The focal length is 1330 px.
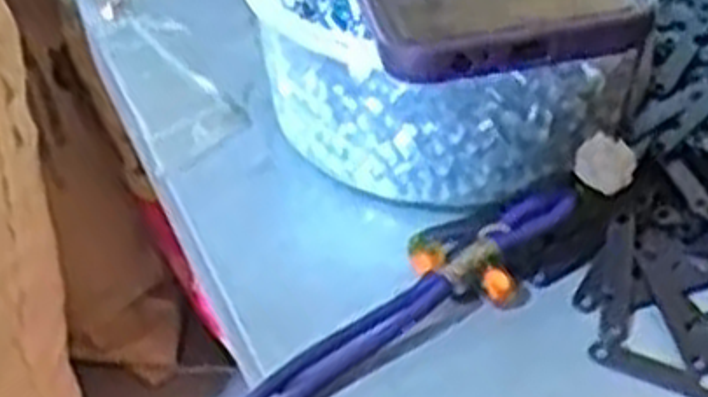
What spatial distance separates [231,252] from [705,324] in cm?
16.2

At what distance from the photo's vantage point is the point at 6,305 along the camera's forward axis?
4.160 ft

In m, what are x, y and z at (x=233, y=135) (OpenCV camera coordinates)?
(-0.045, -0.023, 0.501)

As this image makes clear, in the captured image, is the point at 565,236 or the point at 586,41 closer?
the point at 586,41

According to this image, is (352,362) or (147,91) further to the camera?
(147,91)

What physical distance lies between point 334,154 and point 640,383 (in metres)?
0.136

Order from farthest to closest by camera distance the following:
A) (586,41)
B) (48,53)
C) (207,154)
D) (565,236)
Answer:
(48,53)
(207,154)
(565,236)
(586,41)

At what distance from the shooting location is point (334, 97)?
45.3 centimetres

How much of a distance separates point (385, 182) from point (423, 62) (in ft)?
0.273

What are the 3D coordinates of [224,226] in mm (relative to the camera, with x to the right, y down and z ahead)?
(-44, 10, 464)

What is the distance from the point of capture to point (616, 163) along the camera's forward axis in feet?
1.364

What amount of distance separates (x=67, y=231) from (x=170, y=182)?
3.637ft

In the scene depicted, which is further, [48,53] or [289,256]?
[48,53]

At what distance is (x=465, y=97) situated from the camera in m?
0.436

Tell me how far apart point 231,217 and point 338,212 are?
3.7 cm

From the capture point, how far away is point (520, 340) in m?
0.408

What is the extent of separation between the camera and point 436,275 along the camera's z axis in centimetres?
41.9

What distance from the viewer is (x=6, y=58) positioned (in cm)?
122.8

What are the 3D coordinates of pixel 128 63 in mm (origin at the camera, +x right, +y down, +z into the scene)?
(-92, -55, 558)

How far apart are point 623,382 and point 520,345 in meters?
0.034

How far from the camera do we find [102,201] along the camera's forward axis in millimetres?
1587

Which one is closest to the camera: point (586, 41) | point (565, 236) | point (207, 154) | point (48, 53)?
point (586, 41)

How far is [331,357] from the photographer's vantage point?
404 millimetres
